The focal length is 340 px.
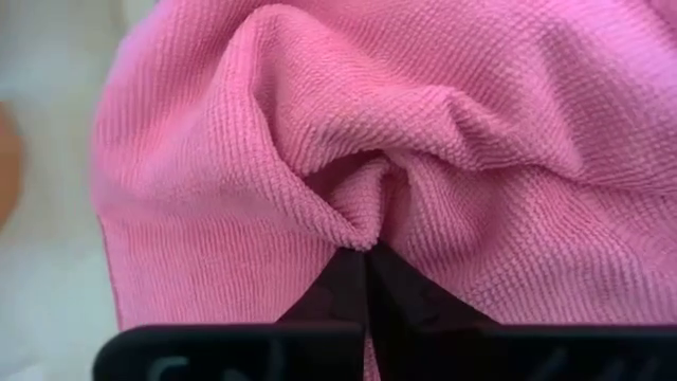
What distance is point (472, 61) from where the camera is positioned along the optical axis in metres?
0.097

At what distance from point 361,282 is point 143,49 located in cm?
9.9

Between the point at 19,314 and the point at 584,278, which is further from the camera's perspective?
the point at 19,314

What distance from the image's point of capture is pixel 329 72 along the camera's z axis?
0.100 m

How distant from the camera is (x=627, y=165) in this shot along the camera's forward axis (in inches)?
3.68

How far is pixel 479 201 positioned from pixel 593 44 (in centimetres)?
5.1

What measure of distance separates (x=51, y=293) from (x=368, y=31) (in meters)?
0.157

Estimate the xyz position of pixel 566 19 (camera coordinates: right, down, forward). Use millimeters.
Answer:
(62, -47, 90)

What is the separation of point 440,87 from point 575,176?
47 millimetres

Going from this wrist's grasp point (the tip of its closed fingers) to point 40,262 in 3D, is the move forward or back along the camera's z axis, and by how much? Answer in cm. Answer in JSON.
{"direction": "forward", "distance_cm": 2.9}

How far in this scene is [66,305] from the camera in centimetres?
13.5

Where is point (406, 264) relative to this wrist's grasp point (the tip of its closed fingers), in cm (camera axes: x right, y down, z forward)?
(0.7, -0.1, -2.4)

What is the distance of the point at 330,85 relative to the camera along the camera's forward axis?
98 millimetres

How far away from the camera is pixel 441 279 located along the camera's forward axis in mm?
103

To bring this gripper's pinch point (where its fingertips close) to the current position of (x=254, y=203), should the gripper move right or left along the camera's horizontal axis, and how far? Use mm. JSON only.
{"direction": "left", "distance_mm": 35}

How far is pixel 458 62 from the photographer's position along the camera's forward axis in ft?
0.322

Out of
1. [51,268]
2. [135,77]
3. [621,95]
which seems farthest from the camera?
[51,268]

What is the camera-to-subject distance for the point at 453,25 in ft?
0.317

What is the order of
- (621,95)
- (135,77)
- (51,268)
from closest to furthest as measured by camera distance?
(621,95)
(135,77)
(51,268)

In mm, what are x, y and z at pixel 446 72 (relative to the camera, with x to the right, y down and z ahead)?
(33, -36, 100)

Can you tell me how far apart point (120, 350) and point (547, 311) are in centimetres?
10.6

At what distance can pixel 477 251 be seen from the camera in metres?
0.102

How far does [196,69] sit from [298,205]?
6.0 cm

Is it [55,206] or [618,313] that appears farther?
[55,206]

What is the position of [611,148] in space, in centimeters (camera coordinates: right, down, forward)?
(7.7, -1.3, 9.4)

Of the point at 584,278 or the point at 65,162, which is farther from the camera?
the point at 65,162

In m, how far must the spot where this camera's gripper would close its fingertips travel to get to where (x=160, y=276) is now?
0.075
